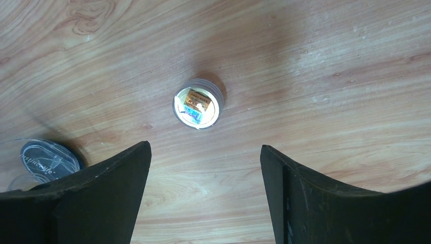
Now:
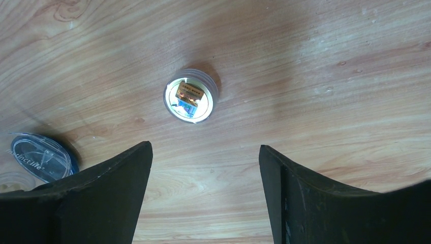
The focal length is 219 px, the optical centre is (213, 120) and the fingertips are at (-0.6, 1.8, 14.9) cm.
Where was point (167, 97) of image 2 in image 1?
[176, 105]
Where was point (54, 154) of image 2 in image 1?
[62, 159]
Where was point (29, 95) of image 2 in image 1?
[41, 103]
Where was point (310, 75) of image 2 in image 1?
[308, 85]
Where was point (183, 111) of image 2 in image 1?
[191, 117]
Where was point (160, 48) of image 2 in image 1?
[170, 59]
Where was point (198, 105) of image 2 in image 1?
[205, 111]
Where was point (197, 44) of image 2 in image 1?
[205, 57]
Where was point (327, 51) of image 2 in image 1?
[323, 63]
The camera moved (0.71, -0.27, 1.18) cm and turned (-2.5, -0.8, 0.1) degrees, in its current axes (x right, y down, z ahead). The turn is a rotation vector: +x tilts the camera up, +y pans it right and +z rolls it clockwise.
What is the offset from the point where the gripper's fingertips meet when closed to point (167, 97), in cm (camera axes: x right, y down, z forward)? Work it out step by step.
Match in image 1: (176, 105)
Lens distortion: small
Without the rotation = (176, 105) rotated by (2.5, 0.8, -0.1) degrees = (179, 95)
Shift in x = 179 - 167 = 12 px
Pixels from centre = 179 - 213 = -34 px
Depth = (focal length * move right - pixels from centre * move ahead) / shift = (219 * 0.71 - (-34) * 1.18) / 12 = (155.49 - (-40.12)) / 12 = 195.61 / 12 = 16.3 cm
Right of the camera = (x - centre x) * depth / focal length = (167 - 213) * 16.3 / 219 = -3.4 cm
Down from the camera = (y - centre y) * depth / focal length = (97 - 120) * 16.3 / 219 = -1.7 cm
From the fingertips = (right, down, depth) - fingertips = (-3.4, -1.7, 16.3) - (-0.6, 1.8, 14.9) = (-2.8, -3.5, 1.4) cm
Between the fingers? no
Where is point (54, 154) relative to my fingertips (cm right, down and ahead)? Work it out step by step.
Match in image 1: (62, 159)
Lens distortion: small
Without the rotation = (62, 159) rotated by (2.5, 0.8, -0.1) degrees = (68, 149)
Shift in x = 68 - 54 = 14 px
Pixels from centre = 68 - 213 = -145 px
Depth = (focal length * move right - pixels from centre * move ahead) / shift = (219 * 0.71 - (-145) * 1.18) / 14 = (155.49 - (-171.1)) / 14 = 326.59 / 14 = 23.3 cm
Right of the camera ~ -17.1 cm
Down from the camera ~ 3.6 cm
From the fingertips = (right, down, depth) - fingertips = (-17.1, 3.6, 23.3) - (-0.6, 1.8, 14.9) = (-16.5, 1.8, 8.4) cm
Between the fingers? no
